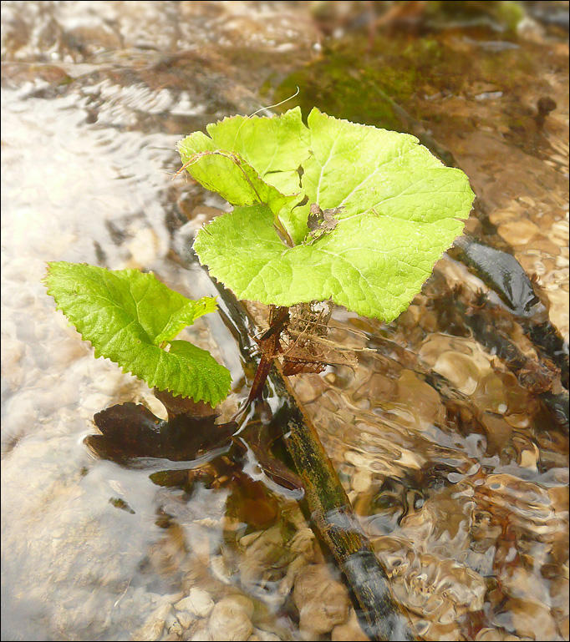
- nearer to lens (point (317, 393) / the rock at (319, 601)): The rock at (319, 601)
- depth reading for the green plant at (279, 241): 0.42 m
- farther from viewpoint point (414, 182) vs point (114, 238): Point (114, 238)
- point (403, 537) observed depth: 0.47 m
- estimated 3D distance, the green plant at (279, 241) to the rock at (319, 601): 0.21 m
